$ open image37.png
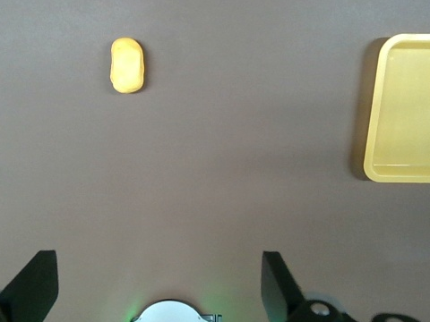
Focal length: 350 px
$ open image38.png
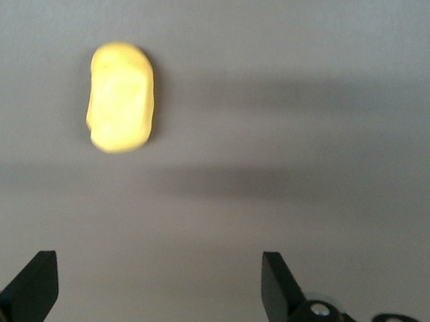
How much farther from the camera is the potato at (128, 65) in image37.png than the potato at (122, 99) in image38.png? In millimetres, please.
300

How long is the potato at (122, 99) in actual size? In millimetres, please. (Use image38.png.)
90

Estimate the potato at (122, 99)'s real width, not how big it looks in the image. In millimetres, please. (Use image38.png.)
52

